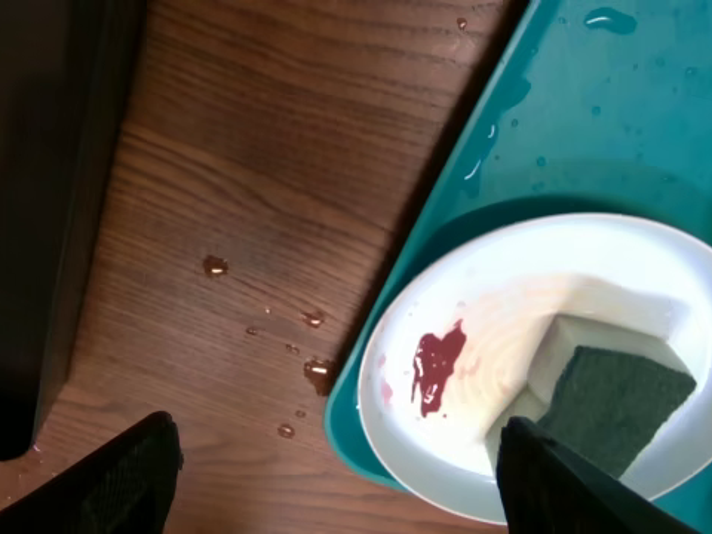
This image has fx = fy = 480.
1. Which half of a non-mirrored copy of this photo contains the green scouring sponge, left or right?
right
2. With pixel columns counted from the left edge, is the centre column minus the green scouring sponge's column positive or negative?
negative
